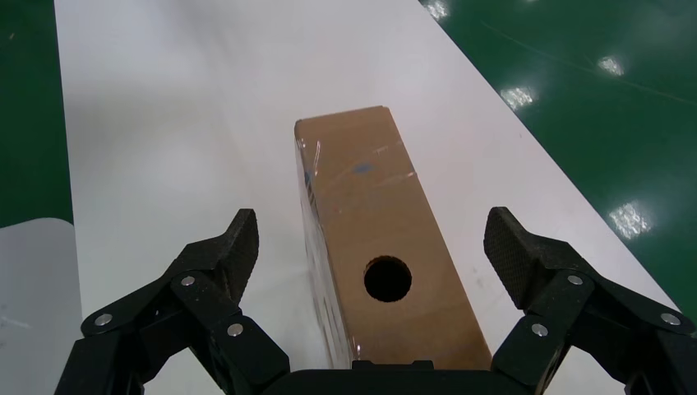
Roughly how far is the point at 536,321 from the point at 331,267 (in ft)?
0.281

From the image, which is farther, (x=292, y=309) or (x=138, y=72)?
(x=138, y=72)

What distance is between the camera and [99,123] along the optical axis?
454 millimetres

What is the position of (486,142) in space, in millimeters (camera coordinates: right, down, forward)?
(182, -79, 479)

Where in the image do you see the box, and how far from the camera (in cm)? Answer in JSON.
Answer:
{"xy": [379, 239], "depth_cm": 15.8}

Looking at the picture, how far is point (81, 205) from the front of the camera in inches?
15.63

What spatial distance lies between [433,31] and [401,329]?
1.860 ft

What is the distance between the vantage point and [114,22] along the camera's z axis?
0.543 m

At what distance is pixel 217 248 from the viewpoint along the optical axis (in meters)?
0.117

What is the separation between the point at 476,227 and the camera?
0.423 m

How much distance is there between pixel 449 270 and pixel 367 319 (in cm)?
4.1

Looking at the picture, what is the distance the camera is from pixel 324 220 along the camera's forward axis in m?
0.162

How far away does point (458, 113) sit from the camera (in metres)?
0.501

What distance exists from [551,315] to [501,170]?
16.00 inches

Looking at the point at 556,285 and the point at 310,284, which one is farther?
the point at 310,284

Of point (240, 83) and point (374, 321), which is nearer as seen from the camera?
point (374, 321)

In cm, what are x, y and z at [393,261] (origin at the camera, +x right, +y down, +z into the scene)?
(1.8, 2.6, 15.6)

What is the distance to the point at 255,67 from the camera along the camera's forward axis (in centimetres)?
51.5
